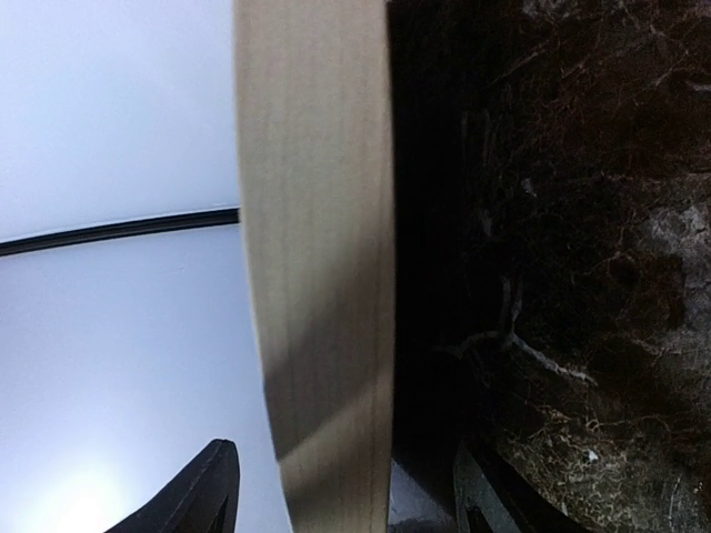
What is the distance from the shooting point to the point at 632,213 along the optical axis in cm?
8.2

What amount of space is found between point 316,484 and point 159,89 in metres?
0.55

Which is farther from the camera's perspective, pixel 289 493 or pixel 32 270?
pixel 32 270

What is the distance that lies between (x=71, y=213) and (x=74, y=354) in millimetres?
338

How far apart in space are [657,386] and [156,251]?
0.96 m

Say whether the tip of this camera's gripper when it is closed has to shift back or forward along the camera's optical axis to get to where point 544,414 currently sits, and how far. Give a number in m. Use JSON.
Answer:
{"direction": "forward", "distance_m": 0.028}

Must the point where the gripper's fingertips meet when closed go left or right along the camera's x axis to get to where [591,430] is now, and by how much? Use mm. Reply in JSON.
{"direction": "right", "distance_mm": 80}

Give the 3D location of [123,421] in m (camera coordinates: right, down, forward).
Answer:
(-0.513, 0.357, 0.729)

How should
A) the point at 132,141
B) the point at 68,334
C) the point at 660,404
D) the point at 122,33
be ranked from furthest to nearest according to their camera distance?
1. the point at 68,334
2. the point at 132,141
3. the point at 122,33
4. the point at 660,404

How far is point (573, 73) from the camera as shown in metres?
0.09

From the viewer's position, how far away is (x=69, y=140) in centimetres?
49.9

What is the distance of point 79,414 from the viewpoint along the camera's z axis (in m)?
0.71

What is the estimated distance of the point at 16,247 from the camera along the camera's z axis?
2.472ft

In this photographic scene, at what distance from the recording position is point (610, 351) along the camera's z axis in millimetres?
93

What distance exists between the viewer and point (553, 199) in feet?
0.36

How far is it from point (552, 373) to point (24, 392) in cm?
107.6

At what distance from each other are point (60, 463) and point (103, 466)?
12.6 centimetres

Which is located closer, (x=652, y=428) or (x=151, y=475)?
(x=652, y=428)

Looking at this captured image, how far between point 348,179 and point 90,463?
3.220ft

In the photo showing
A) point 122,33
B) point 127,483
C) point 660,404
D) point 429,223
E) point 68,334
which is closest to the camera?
point 660,404

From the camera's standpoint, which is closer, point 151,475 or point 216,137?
point 216,137

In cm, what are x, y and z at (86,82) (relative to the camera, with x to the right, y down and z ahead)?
(-35.9, -25.6, 39.9)

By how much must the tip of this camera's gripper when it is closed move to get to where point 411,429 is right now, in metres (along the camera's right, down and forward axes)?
(0.047, 0.064, 0.161)

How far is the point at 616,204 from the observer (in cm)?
8.7

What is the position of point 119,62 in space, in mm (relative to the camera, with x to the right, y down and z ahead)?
(-296, -268, 388)

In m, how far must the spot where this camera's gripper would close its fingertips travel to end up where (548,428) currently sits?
0.08

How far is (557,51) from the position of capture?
95mm
